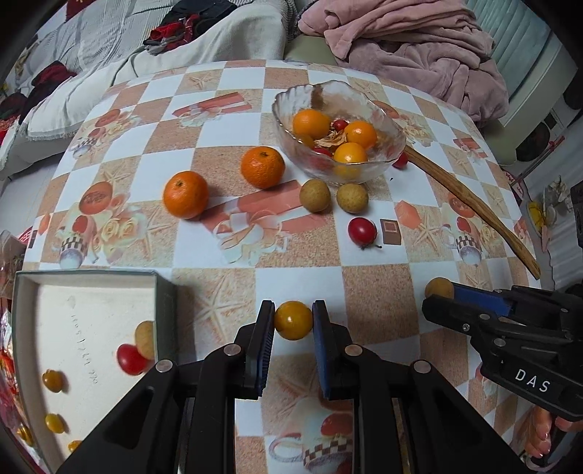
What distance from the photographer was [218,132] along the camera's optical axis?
0.213 metres

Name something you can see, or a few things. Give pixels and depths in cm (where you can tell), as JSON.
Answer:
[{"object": "red cherry tomato", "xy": [362, 230], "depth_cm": 16.7}, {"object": "pink blanket", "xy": [419, 47]}, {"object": "long wooden stick", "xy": [470, 204], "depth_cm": 22.0}, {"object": "yellow cherry tomato", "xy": [293, 320], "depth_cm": 11.2}, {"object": "glass bowl", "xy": [386, 124]}, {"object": "white box", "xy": [84, 350]}]

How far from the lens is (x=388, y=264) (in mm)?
179

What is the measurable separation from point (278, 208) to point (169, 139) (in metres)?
0.156

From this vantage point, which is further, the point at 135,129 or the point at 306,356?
the point at 135,129

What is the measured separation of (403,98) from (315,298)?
1.214ft

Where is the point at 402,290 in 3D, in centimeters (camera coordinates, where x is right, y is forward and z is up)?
(9.2, 17.2, -3.5)

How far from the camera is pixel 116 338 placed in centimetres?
12.4

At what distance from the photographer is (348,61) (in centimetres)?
43.1

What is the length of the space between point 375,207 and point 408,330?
0.377 ft

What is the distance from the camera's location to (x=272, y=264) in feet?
0.551

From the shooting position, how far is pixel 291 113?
0.664 feet

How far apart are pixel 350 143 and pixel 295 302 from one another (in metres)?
0.146

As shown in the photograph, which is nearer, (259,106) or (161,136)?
(161,136)

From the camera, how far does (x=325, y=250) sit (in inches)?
6.98

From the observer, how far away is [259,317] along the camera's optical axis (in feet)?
0.341

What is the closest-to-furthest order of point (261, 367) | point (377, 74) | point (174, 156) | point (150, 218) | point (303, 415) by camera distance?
point (261, 367) → point (303, 415) → point (150, 218) → point (174, 156) → point (377, 74)

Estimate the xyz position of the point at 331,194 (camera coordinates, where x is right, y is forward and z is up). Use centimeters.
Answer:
(3.5, 19.9, 5.0)
